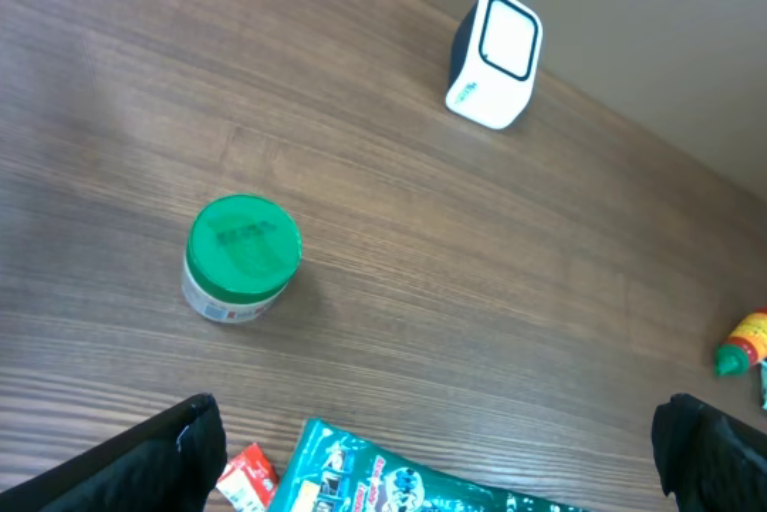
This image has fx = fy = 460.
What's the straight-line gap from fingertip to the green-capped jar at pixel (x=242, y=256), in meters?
0.223
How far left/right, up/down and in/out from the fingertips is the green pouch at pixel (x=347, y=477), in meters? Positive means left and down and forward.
0.070, 0.209, 0.151
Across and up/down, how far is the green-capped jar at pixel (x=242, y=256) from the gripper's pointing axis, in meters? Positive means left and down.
0.123, 0.050
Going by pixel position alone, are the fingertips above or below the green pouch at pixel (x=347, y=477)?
above
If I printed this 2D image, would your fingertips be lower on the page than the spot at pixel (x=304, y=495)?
no
